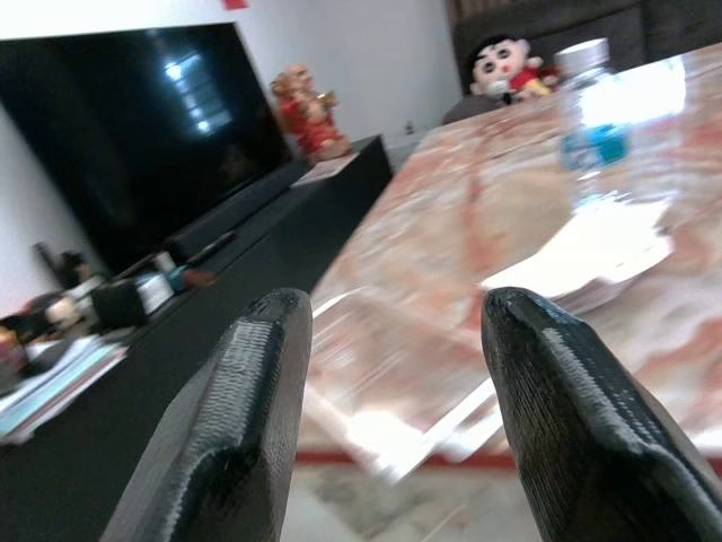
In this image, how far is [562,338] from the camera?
7.1 cm

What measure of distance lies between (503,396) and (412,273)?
0.332 meters

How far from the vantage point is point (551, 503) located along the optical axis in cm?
6.9

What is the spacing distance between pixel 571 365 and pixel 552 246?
1.000ft

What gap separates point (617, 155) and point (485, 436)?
287 mm

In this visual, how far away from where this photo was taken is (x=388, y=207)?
62.6 cm

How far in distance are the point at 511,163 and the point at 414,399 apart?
45.2cm

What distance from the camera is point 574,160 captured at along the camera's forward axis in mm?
415

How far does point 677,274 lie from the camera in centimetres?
29.8

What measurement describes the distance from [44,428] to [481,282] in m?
0.842

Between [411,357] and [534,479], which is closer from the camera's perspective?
[534,479]

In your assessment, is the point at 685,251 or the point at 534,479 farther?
the point at 685,251

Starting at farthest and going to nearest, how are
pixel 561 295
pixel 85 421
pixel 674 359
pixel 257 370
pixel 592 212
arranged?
pixel 85 421
pixel 592 212
pixel 561 295
pixel 674 359
pixel 257 370

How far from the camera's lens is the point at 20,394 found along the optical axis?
0.800m

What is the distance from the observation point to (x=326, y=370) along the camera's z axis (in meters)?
0.328

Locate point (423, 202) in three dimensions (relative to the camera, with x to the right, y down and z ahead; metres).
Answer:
(0.080, -0.089, 0.599)

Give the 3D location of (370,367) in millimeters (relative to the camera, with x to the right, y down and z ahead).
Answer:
(6, 65, 313)

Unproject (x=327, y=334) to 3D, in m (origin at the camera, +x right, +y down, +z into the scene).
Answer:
(-0.027, 0.051, 0.369)

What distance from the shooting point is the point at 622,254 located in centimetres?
29.9

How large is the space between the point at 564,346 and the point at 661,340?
0.755 ft

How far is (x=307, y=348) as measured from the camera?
9.7cm

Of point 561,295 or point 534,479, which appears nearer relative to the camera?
point 534,479

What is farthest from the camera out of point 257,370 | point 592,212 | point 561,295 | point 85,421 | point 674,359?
point 85,421
